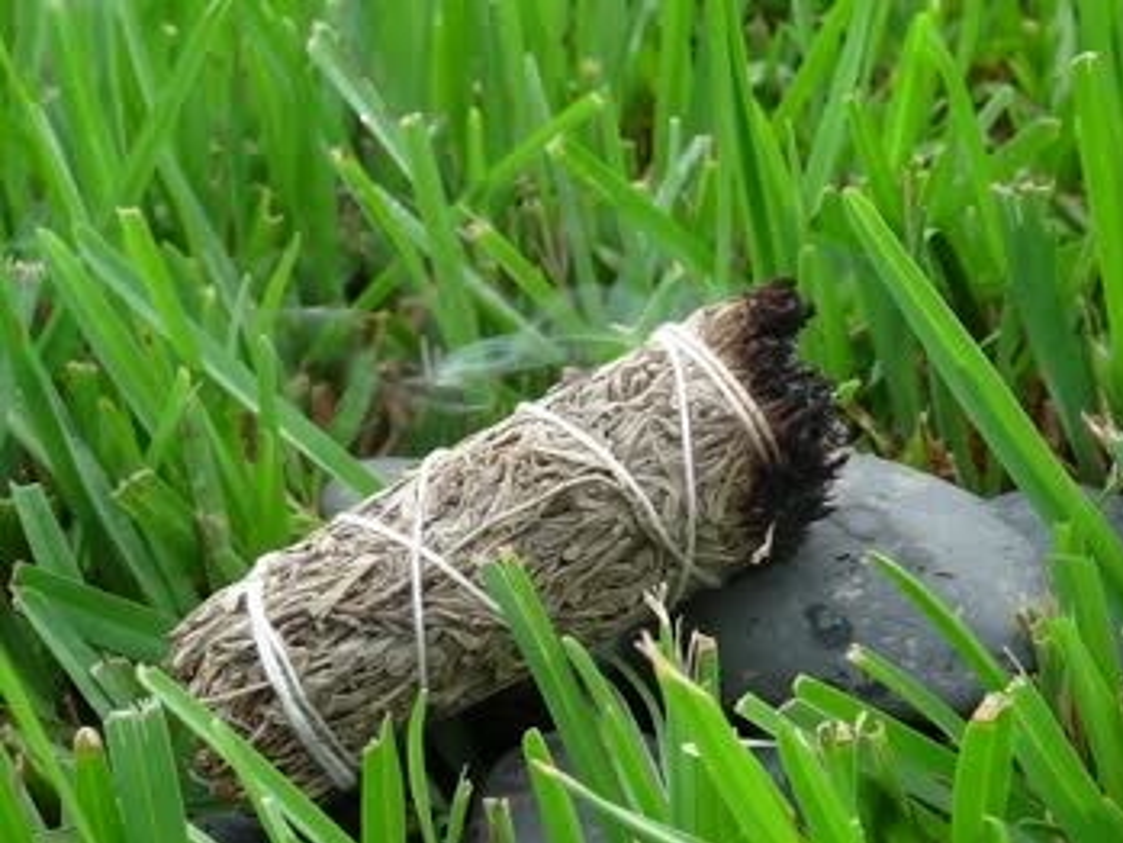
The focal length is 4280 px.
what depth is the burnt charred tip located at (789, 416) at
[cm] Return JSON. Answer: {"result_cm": 62.9}
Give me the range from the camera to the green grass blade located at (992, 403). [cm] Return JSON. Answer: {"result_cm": 63.9}
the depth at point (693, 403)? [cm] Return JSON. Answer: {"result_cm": 63.0}
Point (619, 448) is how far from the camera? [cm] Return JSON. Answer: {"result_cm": 62.9}
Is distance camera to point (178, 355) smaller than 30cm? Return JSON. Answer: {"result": false}
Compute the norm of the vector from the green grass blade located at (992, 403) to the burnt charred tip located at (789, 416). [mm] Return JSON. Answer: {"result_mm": 32}
